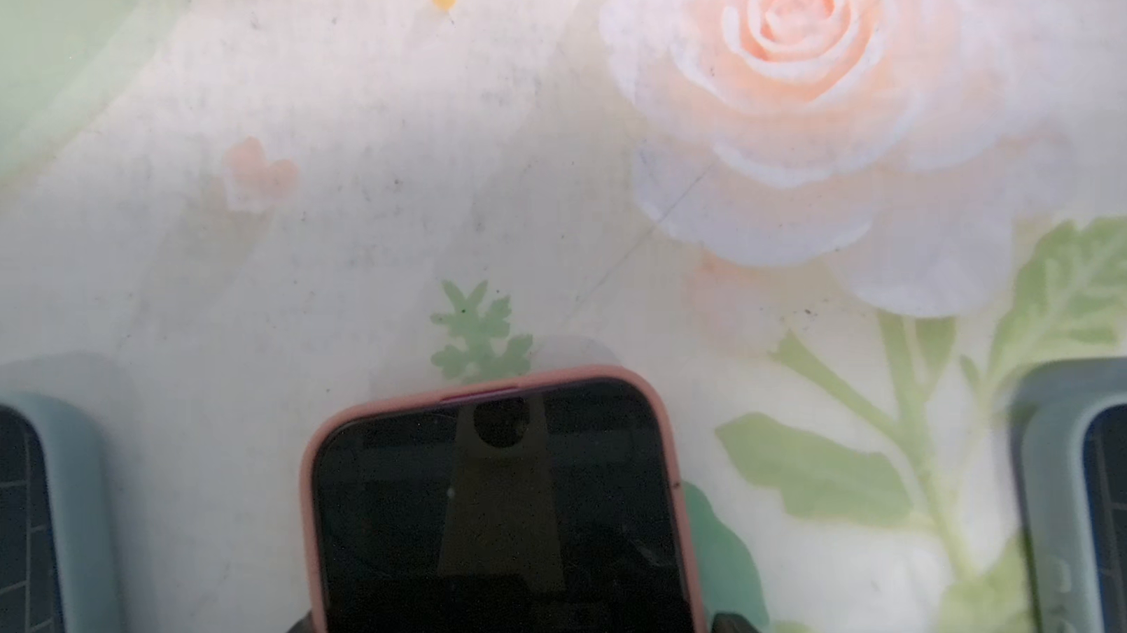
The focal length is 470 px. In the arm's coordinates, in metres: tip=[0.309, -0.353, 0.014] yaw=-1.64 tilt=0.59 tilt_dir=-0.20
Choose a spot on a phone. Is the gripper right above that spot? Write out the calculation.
Phone: pixel (509, 606)
Where the gripper would land: (519, 624)
Error right in the image ≈ -0.003 m
Error up in the image ≈ 0.008 m
Image right, in the arm's axes = (cos(yaw), sin(yaw)) = (cos(-1.64), sin(-1.64)) = (-0.069, -0.998)
Image up, in the arm's axes = (-sin(yaw), cos(yaw)) = (0.998, -0.069)
Move = error right × image right + error up × image up = -0.003 × (-0.069, -0.998) + 0.008 × (0.998, -0.069) = (0.008, 0.002) m
Target = tip + move = (0.309, -0.353) + (0.008, 0.002) = (0.317, -0.351) m
Length of the move = √(0.008² + 0.002²) = 0.008 m
Lined up (within 0.02 m)? 0.008 < 0.02, so yes
